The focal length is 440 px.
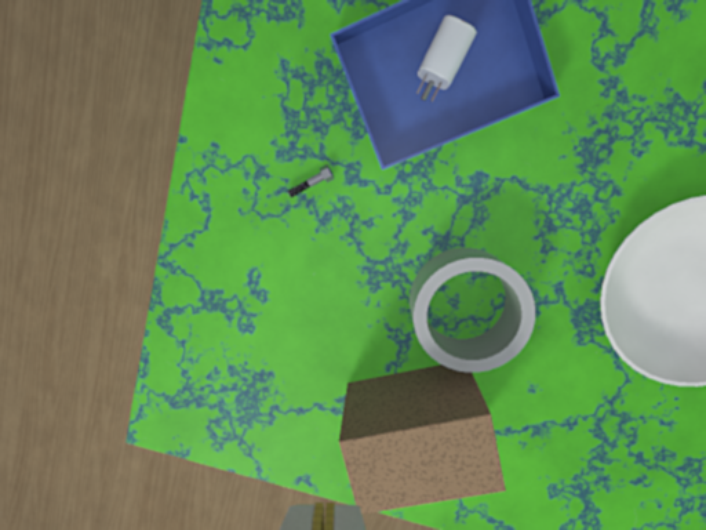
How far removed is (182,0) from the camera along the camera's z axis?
3.830ft

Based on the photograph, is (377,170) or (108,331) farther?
(108,331)

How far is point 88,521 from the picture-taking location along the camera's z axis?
60.47 inches

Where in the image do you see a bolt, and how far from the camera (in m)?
(313, 181), 0.378 m

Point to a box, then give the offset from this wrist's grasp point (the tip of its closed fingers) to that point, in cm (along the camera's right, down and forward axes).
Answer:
(418, 439), offset (5.7, 6.0, 20.6)

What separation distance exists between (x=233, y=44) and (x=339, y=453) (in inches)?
15.40

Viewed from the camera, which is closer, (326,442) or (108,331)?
(326,442)

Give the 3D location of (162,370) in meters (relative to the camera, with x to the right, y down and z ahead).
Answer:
(-0.189, 0.105, 0.436)

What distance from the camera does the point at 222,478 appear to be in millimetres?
1468

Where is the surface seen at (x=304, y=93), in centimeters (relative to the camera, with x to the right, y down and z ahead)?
(-4.2, -14.6, 37.3)

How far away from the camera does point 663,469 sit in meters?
0.43

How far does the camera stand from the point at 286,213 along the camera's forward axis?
15.58 inches

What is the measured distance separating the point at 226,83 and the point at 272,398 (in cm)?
29.4

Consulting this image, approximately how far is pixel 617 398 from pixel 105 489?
65.87 inches

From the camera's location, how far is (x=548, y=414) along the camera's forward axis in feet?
1.38

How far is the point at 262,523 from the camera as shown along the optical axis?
1.50m

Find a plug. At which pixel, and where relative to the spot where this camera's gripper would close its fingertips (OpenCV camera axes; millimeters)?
[446,54], offset (76, -224, 200)

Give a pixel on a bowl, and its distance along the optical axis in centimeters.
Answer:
(661, 296), 38.8 centimeters

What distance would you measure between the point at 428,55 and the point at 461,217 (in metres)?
0.13

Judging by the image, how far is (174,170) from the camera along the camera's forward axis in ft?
1.29

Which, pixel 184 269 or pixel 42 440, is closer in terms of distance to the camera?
pixel 184 269

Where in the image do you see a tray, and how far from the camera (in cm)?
(477, 89), 36.2 cm
